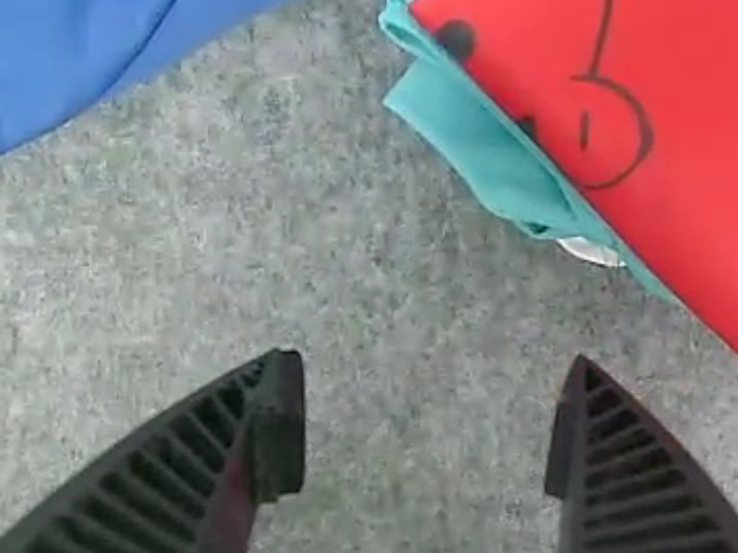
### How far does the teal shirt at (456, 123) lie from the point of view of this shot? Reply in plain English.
21.8 cm or so.

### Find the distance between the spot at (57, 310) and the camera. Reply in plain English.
Roughly 25.3 cm.

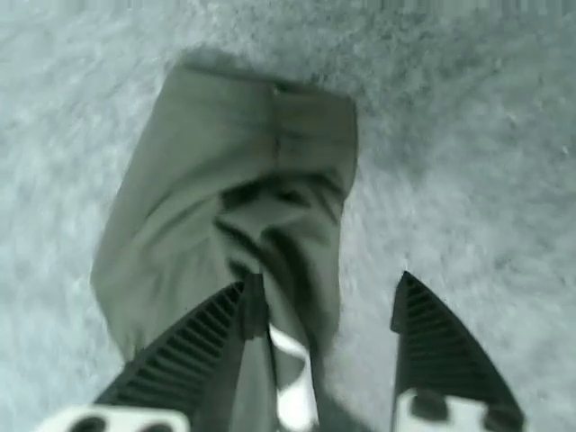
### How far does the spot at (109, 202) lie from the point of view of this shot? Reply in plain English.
18.7 cm or so.

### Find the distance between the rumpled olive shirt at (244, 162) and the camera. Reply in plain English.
Roughly 15.7 cm.

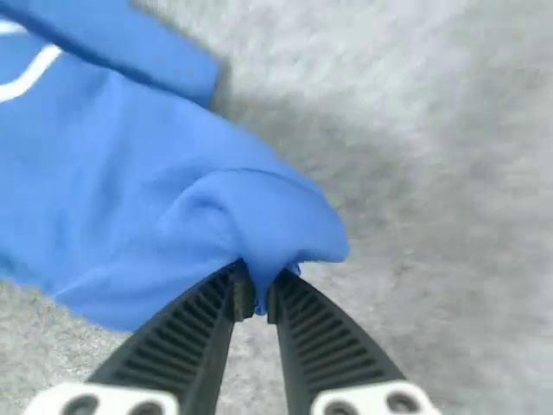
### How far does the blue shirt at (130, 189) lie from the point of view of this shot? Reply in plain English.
15.8 cm or so.

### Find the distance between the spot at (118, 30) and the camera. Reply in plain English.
Roughly 14.8 cm.

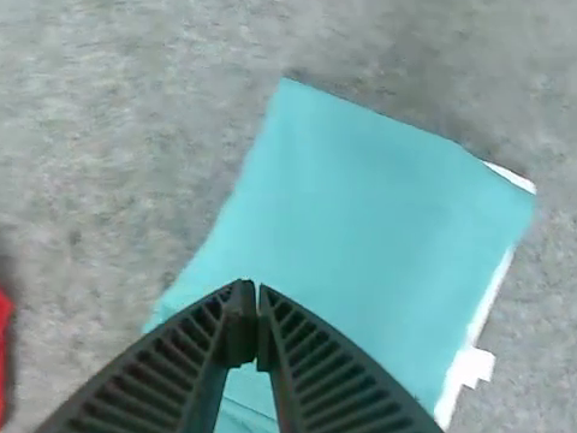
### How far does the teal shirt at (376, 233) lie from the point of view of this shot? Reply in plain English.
26.4 cm or so.

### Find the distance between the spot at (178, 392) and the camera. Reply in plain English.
Roughly 9.4 cm.

